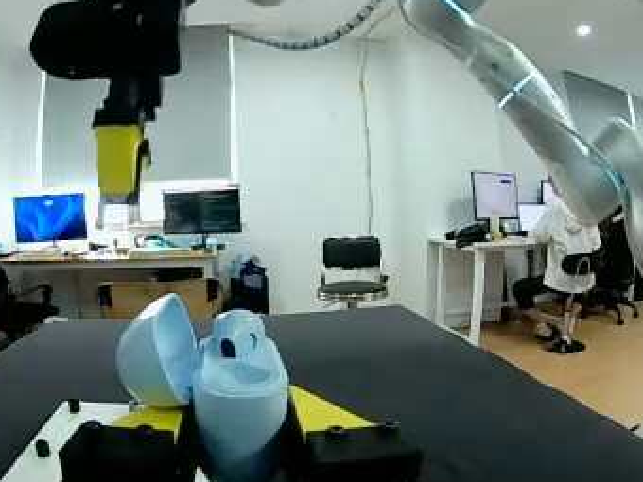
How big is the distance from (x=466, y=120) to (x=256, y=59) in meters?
1.711

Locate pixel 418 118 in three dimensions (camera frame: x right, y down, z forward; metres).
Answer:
(0.756, -0.903, 2.839)

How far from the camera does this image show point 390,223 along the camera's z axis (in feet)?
10.259

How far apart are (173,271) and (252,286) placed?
0.533 metres

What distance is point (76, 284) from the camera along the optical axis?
2371mm

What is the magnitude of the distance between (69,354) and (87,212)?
256.9cm

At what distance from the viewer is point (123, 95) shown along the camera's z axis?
202mm

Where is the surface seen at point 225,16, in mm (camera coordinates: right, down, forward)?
(-651, -1720, 2626)

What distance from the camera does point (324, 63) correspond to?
2.980 meters

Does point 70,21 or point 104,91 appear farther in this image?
point 104,91

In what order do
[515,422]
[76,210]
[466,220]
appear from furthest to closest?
[466,220], [76,210], [515,422]

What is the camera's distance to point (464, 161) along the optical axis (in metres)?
2.921

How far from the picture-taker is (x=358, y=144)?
9.993 ft

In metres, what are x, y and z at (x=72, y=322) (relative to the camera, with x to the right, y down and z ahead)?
(-0.443, 0.151, 0.608)

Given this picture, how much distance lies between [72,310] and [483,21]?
378.9 cm

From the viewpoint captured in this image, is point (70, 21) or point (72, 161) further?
point (72, 161)

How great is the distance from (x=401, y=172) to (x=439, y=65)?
3.065 feet

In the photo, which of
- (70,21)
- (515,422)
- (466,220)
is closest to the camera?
(70,21)

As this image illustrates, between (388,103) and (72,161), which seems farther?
(388,103)

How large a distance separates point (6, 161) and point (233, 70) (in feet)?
6.439

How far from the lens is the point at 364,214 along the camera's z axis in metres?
3.063

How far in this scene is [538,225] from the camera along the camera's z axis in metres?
2.291

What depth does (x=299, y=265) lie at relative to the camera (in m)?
2.943
